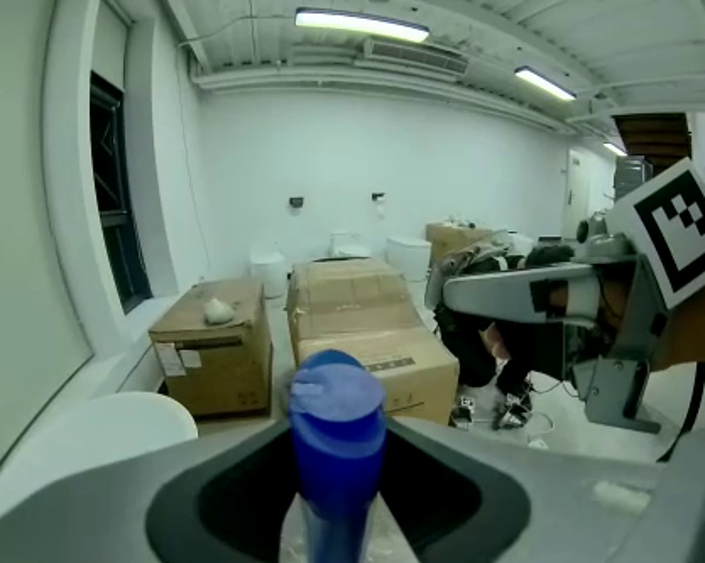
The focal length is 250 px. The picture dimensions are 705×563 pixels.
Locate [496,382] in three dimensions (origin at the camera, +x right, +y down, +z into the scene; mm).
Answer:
(827, 567, 1305)

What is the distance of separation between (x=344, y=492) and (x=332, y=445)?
25 mm

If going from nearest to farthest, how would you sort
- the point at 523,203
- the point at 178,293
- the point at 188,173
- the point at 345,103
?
the point at 178,293 < the point at 188,173 < the point at 345,103 < the point at 523,203

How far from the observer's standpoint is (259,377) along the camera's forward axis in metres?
1.025

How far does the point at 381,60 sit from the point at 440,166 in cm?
154.5

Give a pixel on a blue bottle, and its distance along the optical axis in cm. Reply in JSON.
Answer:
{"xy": [335, 467], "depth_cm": 7.6}

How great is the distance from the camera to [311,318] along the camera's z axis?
1.031 m

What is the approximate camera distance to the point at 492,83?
109.17 inches

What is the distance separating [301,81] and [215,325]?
2848 millimetres

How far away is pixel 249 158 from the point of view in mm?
2563

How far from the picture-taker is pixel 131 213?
4.338 ft

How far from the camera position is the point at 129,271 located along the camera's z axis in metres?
1.403

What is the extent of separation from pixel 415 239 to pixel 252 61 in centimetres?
283.9

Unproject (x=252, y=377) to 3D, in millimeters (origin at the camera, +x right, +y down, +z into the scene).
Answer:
(-431, 421, 1014)

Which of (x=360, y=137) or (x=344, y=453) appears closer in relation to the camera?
(x=344, y=453)

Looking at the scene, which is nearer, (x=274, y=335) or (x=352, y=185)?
(x=274, y=335)

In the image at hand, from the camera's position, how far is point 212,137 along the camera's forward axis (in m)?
2.361

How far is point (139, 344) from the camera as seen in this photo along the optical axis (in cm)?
99.8
